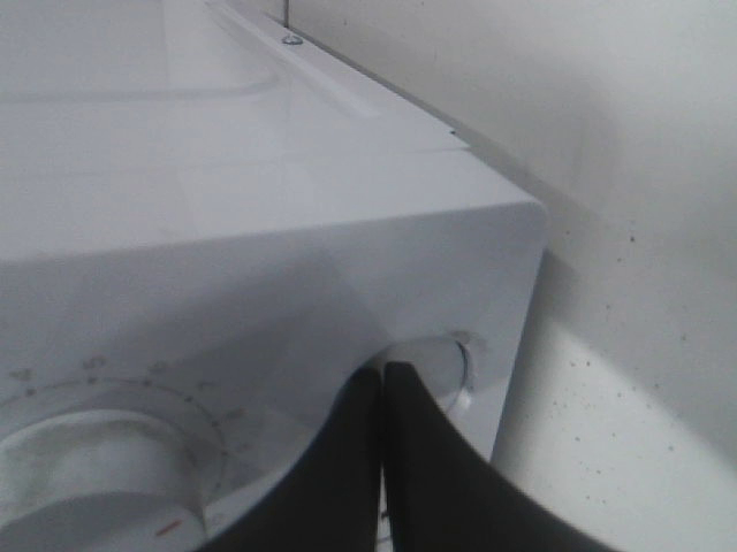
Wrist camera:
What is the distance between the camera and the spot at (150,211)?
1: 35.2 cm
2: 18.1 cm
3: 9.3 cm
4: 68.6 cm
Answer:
3
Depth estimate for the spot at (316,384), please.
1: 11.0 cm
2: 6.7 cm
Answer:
1
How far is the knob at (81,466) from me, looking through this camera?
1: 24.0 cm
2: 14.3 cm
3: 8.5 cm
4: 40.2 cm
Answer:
3
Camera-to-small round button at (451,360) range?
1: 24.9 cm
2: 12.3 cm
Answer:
2
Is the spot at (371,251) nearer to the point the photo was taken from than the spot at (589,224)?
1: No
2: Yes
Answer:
2
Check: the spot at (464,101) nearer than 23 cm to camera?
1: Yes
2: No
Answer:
1
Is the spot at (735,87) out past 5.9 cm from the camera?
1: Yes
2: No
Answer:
1
